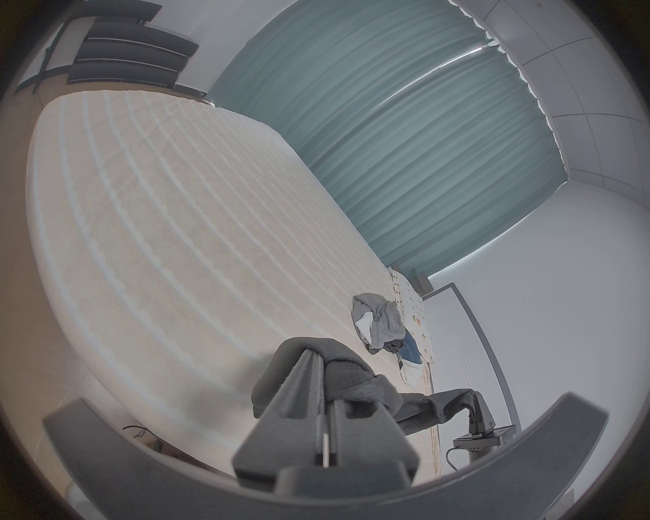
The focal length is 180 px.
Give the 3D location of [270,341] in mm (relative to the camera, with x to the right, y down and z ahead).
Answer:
(-107, 163, 323)

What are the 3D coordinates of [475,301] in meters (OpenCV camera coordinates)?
(1.190, 0.328, 1.094)

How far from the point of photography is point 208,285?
0.917ft

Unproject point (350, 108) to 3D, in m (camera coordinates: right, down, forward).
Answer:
(0.232, -1.324, 1.241)

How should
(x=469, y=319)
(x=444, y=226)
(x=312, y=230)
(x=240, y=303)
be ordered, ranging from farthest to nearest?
1. (x=444, y=226)
2. (x=469, y=319)
3. (x=312, y=230)
4. (x=240, y=303)

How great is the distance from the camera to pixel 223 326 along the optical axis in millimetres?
264

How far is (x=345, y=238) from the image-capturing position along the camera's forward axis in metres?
1.04

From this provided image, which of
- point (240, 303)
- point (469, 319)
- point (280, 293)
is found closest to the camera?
point (240, 303)

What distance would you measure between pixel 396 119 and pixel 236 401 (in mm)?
1890

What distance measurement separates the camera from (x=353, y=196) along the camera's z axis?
1.60 m

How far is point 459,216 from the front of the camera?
1414 millimetres

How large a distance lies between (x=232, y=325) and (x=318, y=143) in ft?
5.48

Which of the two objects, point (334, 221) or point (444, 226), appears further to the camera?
point (444, 226)

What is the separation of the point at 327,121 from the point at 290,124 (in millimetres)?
361

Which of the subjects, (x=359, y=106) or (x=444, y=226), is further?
(x=444, y=226)

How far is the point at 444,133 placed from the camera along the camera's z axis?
113.2 cm

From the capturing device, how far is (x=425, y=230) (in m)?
1.57

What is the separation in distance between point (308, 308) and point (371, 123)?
1603mm

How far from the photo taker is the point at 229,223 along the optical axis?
15.49 inches

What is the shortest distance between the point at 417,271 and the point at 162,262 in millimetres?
2035

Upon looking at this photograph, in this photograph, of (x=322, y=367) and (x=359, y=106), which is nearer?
(x=322, y=367)

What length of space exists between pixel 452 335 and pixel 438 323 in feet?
0.57

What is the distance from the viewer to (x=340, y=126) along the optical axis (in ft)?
4.38
